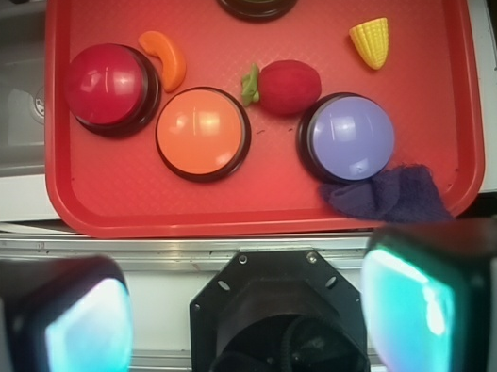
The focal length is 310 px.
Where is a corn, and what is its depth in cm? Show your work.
Position in the image: (372, 40)
Opposite edges: (366, 22), (384, 64)
Size in the image = sqrt((384 - 366)^2 + (64 - 22)^2) = 46 px
True size ≈ 4.2 cm
Distance = focal length * true size / size in the image = 310 * 4.2 / 46 = 28.3 cm
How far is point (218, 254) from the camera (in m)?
0.290
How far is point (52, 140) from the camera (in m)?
0.285
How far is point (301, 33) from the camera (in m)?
0.300
